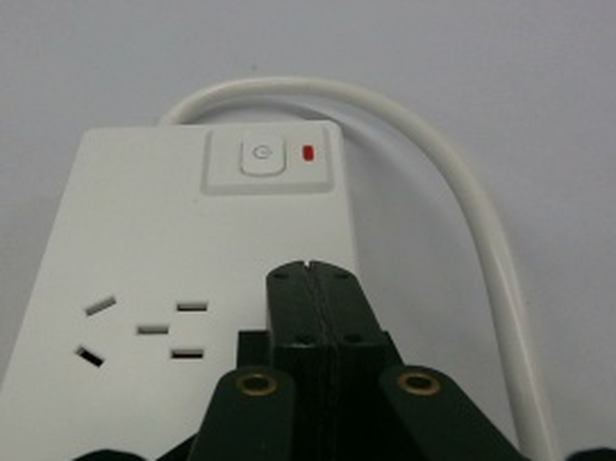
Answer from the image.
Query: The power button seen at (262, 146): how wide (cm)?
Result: 1.3 cm
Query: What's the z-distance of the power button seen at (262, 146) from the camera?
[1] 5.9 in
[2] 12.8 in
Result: 1
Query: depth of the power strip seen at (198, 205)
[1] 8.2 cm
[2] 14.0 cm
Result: 2
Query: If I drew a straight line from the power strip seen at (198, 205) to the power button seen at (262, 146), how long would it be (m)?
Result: 0.028 m
